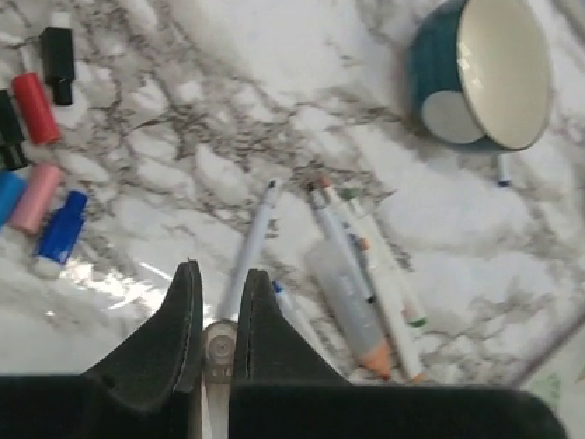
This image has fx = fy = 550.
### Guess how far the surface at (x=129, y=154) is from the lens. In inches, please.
11 inches

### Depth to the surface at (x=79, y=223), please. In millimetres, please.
239 millimetres

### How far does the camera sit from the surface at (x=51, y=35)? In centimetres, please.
23 centimetres

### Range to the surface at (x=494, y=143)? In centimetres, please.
36 centimetres

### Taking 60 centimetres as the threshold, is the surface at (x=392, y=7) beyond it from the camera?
no

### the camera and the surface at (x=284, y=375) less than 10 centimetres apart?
yes

